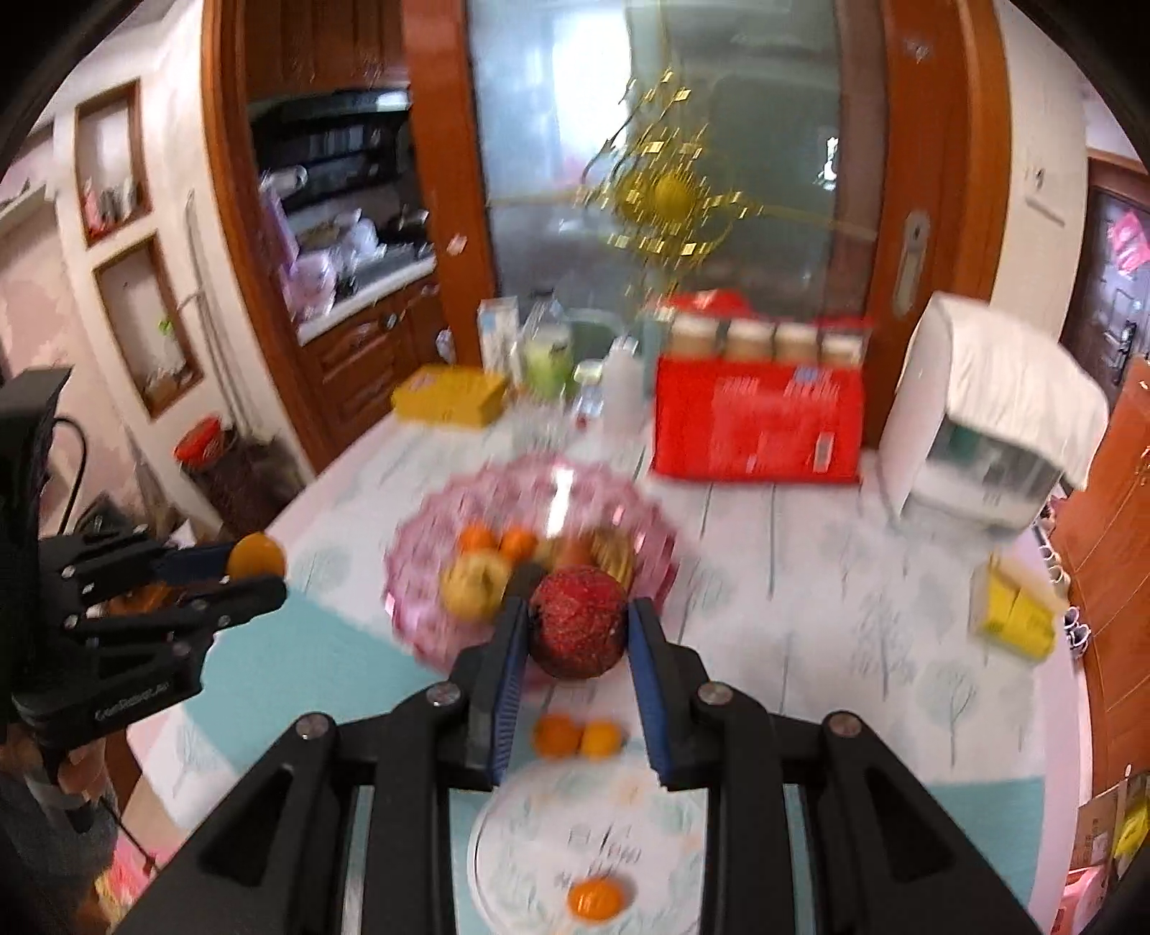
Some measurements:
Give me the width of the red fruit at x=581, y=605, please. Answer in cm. 2.4 centimetres or so.
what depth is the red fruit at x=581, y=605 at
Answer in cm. Maybe 11.3 centimetres.
